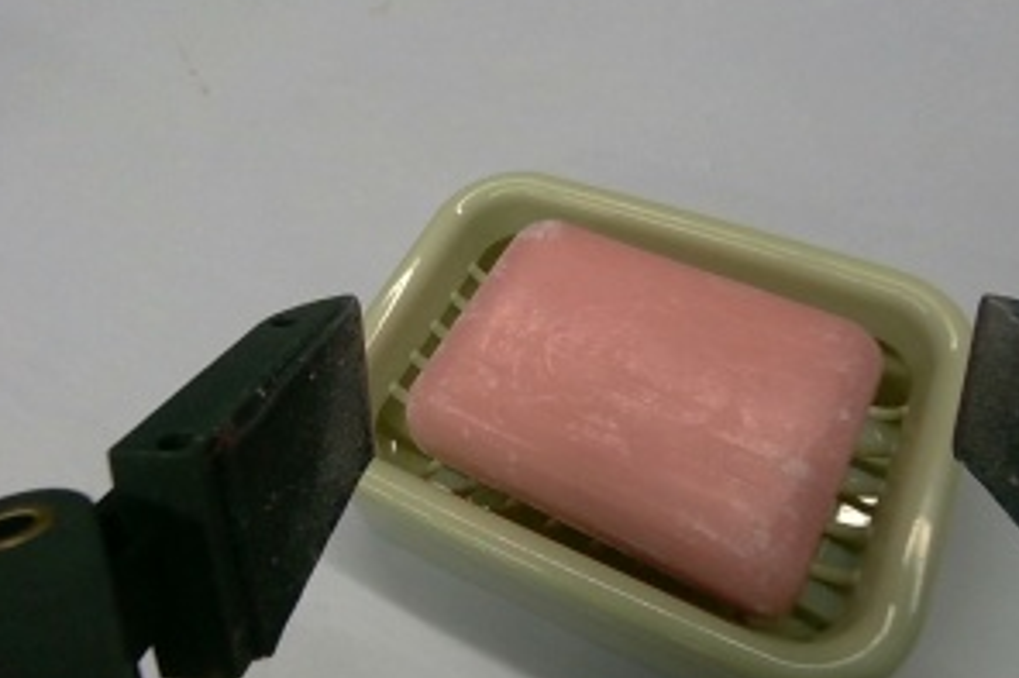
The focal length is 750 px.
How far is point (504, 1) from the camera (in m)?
0.276
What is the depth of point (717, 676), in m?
0.127
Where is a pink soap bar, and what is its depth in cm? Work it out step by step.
Position in the image: (645, 394)
Edges: (469, 306), (834, 484)
Apparent span = √((834 − 469)² + (484 − 306)²) = 406 px
Real span ≈ 7.4 cm
Depth = focal length × real span / apparent span = 750 × 7.4 / 406 = 13.7 cm
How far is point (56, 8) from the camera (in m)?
0.312
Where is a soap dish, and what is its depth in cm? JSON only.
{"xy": [796, 665], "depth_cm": 11.6}
